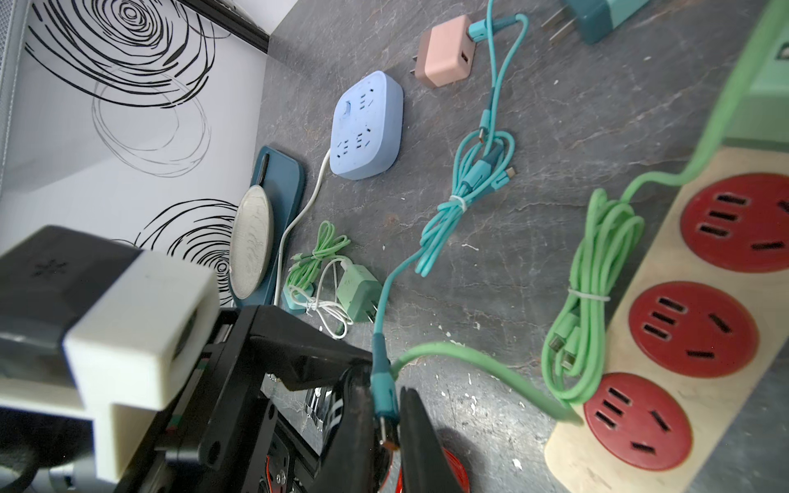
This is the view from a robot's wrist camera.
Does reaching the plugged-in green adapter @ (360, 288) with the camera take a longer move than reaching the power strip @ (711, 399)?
yes
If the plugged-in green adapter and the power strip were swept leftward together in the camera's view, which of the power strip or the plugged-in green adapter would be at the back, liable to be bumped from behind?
the power strip
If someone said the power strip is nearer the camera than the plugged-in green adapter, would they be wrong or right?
right
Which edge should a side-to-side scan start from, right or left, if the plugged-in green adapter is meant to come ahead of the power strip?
left
